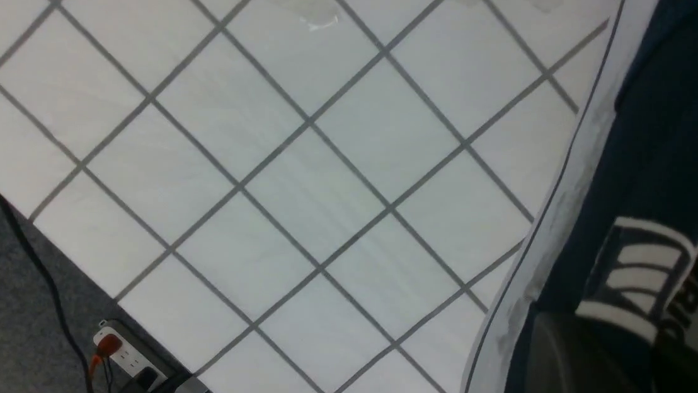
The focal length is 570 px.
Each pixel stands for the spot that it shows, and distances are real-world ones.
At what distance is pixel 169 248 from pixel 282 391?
81 mm

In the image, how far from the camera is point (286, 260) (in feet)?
0.785

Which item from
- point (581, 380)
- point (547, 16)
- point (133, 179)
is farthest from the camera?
point (133, 179)

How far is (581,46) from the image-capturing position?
213 mm

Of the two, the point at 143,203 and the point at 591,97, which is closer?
the point at 591,97

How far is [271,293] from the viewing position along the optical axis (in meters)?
0.243

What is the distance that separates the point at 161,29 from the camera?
22.0cm

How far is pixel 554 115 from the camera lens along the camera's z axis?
0.720 ft

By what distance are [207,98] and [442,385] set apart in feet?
0.516

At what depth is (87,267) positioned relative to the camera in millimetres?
245

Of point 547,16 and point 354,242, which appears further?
point 354,242

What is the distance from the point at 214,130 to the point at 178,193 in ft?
0.101

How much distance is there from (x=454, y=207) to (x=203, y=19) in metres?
0.121

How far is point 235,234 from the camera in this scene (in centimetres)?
23.8

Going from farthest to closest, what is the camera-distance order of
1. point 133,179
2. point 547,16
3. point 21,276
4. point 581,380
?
point 21,276
point 133,179
point 547,16
point 581,380

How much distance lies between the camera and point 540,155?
0.733 ft

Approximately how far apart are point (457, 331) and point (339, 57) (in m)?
0.125

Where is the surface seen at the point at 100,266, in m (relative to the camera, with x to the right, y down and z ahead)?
(-0.105, 0.030, 0.244)

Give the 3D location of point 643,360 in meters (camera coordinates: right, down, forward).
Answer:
(0.051, 0.028, 0.096)

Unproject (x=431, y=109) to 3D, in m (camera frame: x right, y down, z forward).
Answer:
(0.032, -0.034, 0.222)

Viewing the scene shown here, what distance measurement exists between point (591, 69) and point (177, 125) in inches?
6.33

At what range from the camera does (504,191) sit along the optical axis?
227 mm
